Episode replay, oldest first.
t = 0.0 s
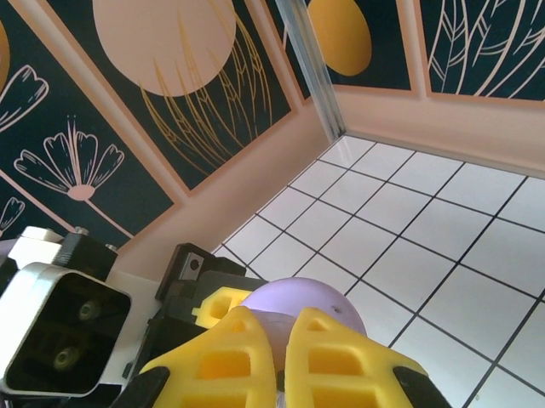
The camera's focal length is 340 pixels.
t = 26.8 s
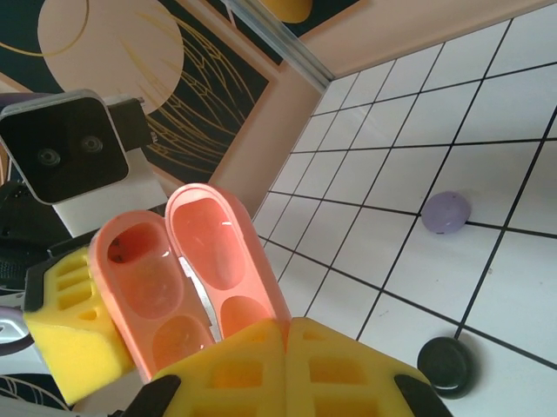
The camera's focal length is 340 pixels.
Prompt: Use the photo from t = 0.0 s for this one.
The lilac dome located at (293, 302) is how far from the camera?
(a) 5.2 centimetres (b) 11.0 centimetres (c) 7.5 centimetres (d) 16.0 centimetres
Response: b

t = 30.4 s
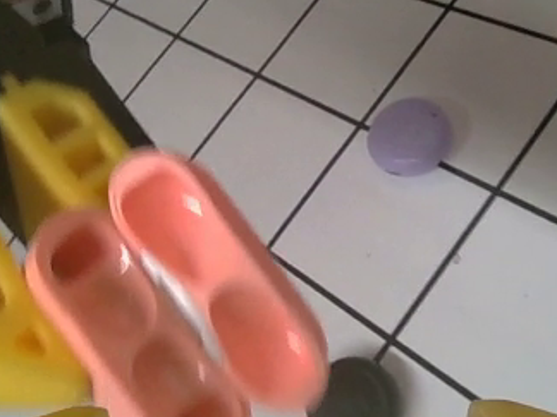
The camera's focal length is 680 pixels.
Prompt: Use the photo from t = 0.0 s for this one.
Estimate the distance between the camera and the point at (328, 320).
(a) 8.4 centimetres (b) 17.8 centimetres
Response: a

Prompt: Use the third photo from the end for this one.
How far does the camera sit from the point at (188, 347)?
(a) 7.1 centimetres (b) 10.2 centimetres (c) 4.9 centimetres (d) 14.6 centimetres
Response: a

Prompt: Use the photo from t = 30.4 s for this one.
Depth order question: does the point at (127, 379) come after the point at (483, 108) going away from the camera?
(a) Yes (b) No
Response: b

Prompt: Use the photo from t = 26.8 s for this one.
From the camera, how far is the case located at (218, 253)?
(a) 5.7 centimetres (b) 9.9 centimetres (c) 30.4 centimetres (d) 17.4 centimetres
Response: b

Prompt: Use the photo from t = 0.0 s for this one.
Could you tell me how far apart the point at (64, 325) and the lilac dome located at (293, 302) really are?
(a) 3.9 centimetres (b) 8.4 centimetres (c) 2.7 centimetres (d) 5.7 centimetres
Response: b

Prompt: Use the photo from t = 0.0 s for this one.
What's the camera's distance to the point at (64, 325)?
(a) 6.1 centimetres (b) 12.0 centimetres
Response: b

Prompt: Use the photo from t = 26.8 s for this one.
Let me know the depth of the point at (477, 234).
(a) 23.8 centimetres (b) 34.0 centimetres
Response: b

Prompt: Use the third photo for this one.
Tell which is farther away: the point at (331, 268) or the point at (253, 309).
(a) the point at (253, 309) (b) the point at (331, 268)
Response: b

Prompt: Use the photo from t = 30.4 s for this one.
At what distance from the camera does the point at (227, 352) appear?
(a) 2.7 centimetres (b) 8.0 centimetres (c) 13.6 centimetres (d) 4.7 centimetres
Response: c

